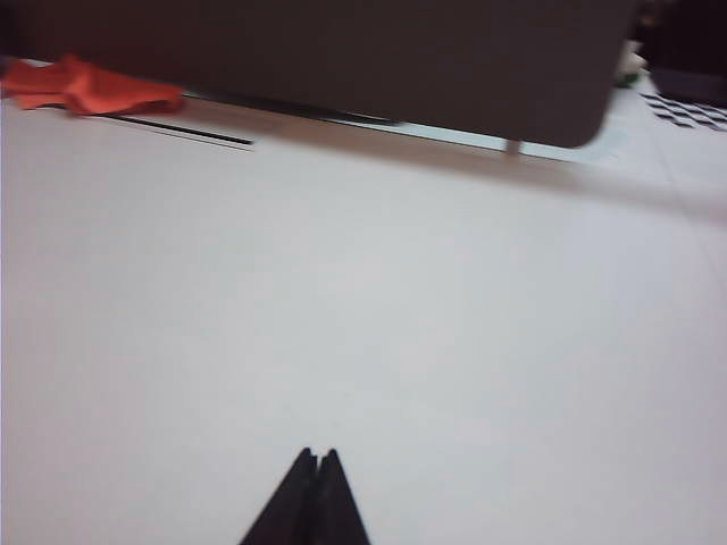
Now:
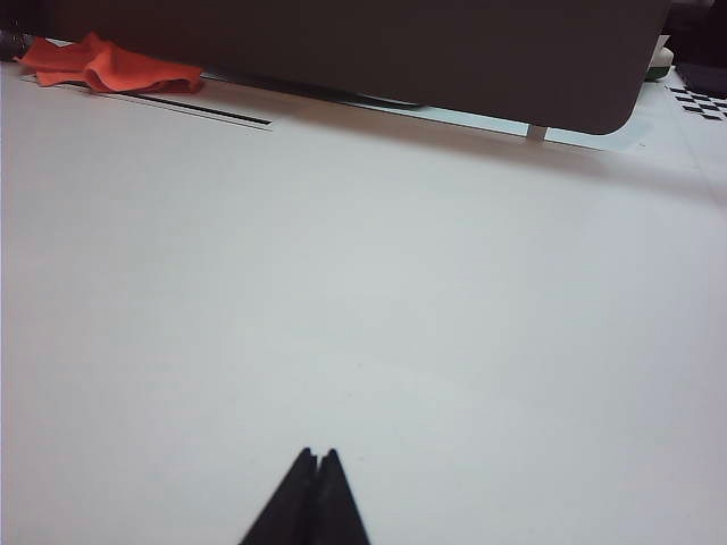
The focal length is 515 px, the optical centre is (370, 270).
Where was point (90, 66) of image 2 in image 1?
[69, 88]
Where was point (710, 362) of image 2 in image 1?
[680, 377]
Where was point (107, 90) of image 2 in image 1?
[88, 112]
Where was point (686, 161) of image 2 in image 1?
[658, 172]
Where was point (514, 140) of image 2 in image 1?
[491, 154]
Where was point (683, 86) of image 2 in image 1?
[655, 93]
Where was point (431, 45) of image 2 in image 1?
[409, 64]
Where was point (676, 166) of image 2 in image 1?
[648, 177]
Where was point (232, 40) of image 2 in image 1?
[212, 59]
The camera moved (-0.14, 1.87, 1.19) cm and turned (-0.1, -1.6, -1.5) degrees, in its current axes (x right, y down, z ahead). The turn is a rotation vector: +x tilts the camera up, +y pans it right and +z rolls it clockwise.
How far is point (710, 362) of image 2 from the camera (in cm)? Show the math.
Same point in image 1: (680, 377)
Lens distortion: small
Without the rotation = (680, 377) rotated by (0.1, 1.6, 1.5) degrees = (697, 386)
Shift in y = 386 - 362 = 24 px
Pixels from centre = 386 - 270 = 116 px
Depth = (focal length * move down - pixels from centre * move ahead) / shift = (515 * 1.87 - 116 * 1.19) / 24 = (963.05 - 138.04) / 24 = 825.01 / 24 = 34.4 cm
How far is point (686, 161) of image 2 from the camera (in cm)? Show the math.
Same point in image 1: (658, 172)
Lens distortion: small
Without the rotation = (658, 172) rotated by (0.1, 1.6, 1.5) degrees = (680, 177)
Shift in y = 177 - 161 = 16 px
Pixels from centre = 177 - 270 = -93 px
Depth = (focal length * move down - pixels from centre * move ahead) / shift = (515 * 1.87 - (-93) * 1.19) / 16 = (963.05 - (-110.67)) / 16 = 1073.72 / 16 = 67.1 cm
